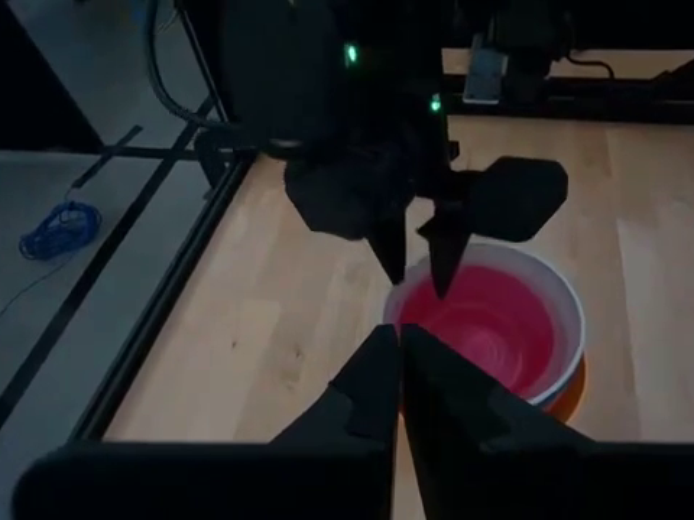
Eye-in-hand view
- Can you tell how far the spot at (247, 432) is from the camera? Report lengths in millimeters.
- roughly 441mm
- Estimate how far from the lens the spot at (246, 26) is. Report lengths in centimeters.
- roughly 20.6cm
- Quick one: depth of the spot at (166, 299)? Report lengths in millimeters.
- roughly 536mm
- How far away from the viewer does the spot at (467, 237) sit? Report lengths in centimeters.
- roughly 28.9cm
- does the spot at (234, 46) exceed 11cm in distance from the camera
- yes
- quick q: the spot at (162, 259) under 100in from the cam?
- yes
